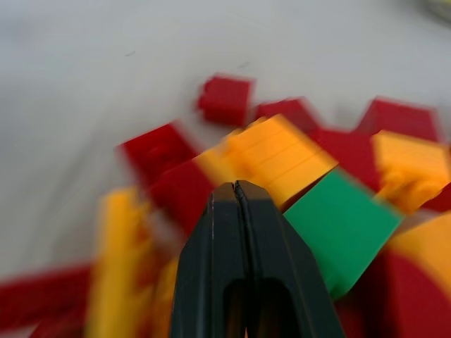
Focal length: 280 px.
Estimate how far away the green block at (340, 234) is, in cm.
8.8
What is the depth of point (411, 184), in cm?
12.3
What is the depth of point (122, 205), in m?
0.104
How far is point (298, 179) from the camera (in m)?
0.113
